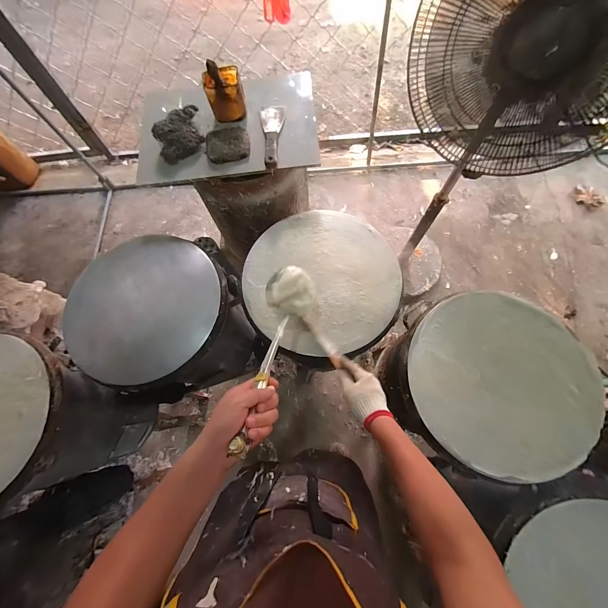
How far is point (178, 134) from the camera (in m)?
0.718
